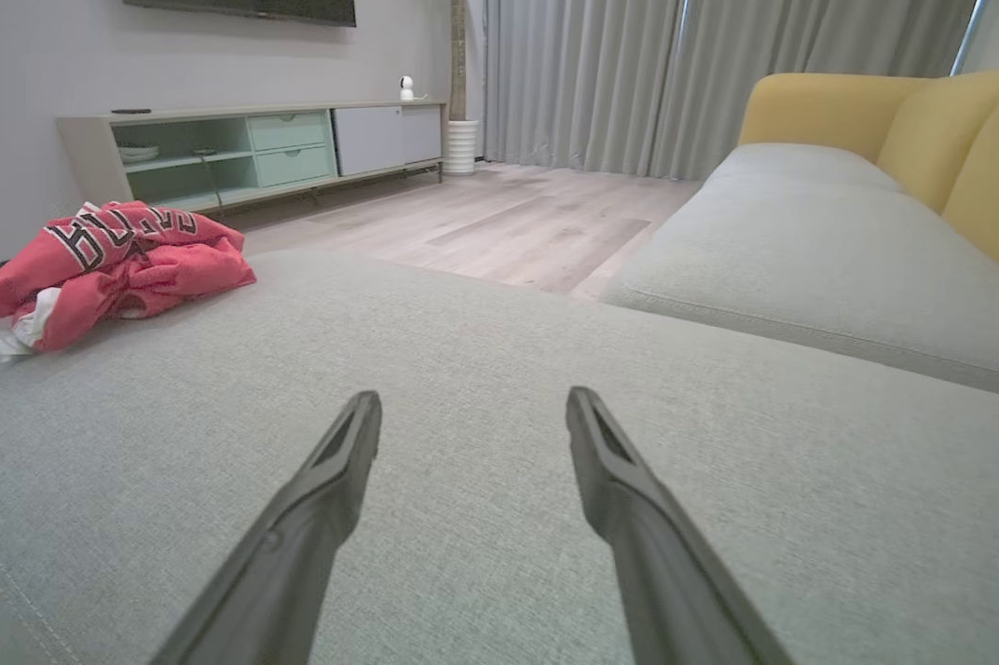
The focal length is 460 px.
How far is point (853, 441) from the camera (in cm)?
26.9
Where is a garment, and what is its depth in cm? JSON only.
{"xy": [113, 268], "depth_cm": 41.3}
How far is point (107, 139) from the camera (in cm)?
150.1
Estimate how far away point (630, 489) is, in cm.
7.7
